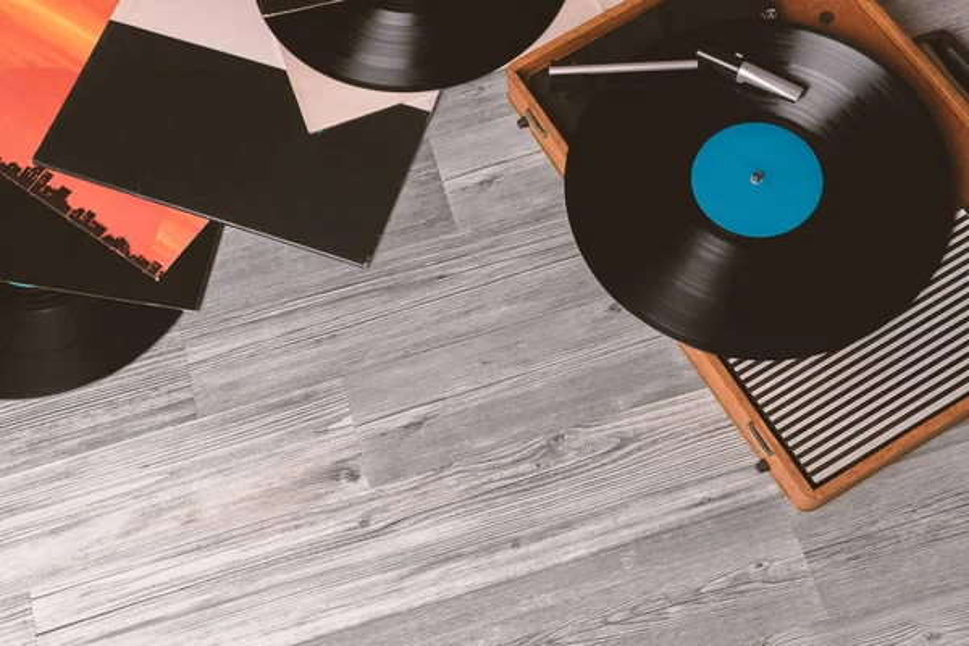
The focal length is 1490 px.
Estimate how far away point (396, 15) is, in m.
1.231
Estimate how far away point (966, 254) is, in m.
1.201
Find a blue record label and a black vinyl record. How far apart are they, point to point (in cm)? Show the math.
Blue record label: pixel (758, 180), depth ≈ 114.9 cm
Black vinyl record: pixel (808, 215), depth ≈ 115.0 cm
Gap in the image plane ≈ 4.7 cm
Depth gap = 115.0 - 114.9 = 0.1 cm
Straight-line distance = √(gap in the image plane² + depth gap²) = √(4.7² + 0.1²) = 4.7 cm
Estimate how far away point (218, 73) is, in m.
1.361
